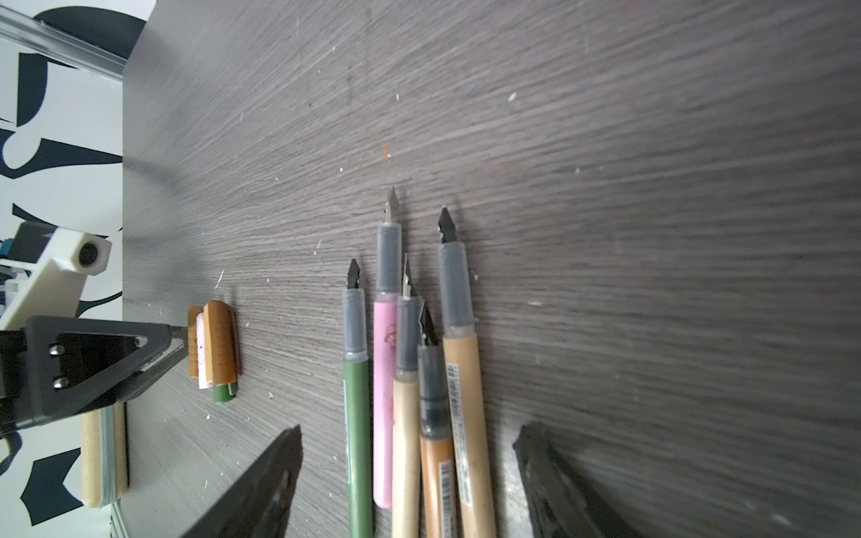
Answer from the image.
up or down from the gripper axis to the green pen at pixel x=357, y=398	down
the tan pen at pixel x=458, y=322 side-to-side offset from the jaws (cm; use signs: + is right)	1.6
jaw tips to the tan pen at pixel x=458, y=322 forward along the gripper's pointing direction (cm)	2.1
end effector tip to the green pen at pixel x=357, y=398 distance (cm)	4.8
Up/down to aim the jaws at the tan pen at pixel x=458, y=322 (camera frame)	up
